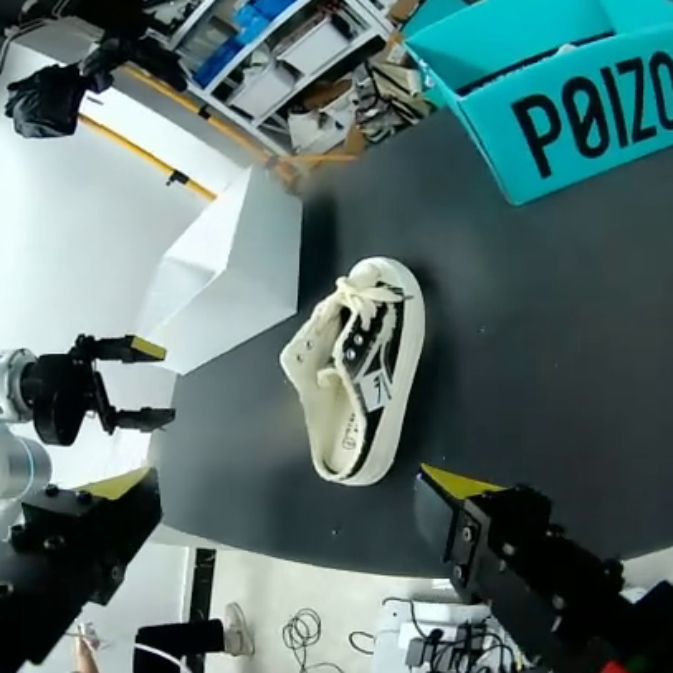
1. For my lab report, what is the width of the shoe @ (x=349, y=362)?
13.7 centimeters
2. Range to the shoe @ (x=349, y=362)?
31.1 centimeters
